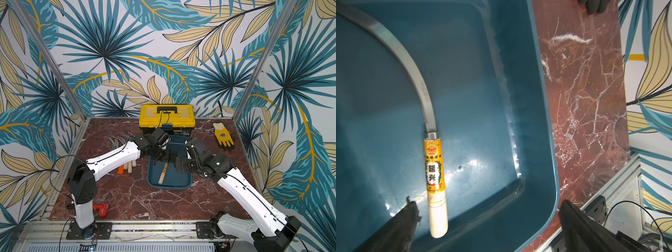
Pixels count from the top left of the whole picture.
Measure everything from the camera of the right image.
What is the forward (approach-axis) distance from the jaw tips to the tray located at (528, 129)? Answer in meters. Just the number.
0.142
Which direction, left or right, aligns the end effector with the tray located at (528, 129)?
right
